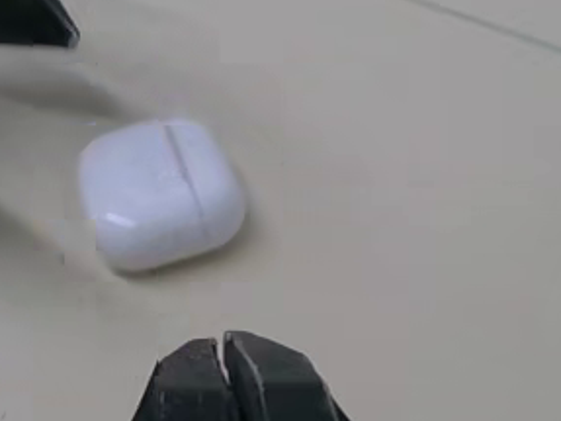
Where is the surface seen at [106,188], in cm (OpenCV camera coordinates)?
(-5.3, -0.7, 22.8)

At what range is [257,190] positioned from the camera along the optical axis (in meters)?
0.251

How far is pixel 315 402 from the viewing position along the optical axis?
7.3cm

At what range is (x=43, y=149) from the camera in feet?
0.897

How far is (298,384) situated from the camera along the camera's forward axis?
75mm

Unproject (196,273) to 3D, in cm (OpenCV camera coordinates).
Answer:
(-2.5, 1.9, 22.5)

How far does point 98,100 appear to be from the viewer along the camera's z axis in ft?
0.965

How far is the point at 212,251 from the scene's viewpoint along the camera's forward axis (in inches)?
9.11

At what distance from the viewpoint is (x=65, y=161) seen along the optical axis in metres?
0.268

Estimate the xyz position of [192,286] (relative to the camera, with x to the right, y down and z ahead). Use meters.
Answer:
(-0.026, 0.022, 0.221)

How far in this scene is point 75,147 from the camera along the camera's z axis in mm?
274

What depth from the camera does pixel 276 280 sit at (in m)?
0.221
